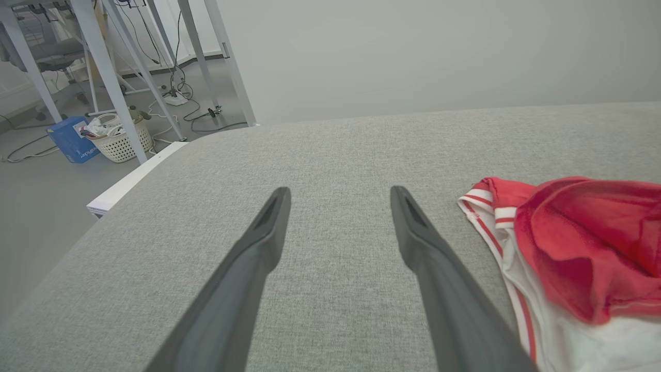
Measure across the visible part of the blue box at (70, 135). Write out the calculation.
Actual size ≈ 22.9 cm
Opposite edges: (63, 119), (83, 162)
Size in the image = √((83 − 63)² + (162 − 119)²) = 47 px
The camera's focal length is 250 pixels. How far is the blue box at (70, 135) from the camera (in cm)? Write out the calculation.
Distance from the camera = focal length × actual size ÷ size in the image = 250 × 22.9 ÷ 47 = 121.8 cm
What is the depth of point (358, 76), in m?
0.595
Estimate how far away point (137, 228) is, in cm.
26.6
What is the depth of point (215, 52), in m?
2.483
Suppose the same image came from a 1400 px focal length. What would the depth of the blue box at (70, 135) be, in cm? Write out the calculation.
Distance from the camera = focal length × actual size ÷ size in the image = 1400 × 22.9 ÷ 47 = 682.1 cm
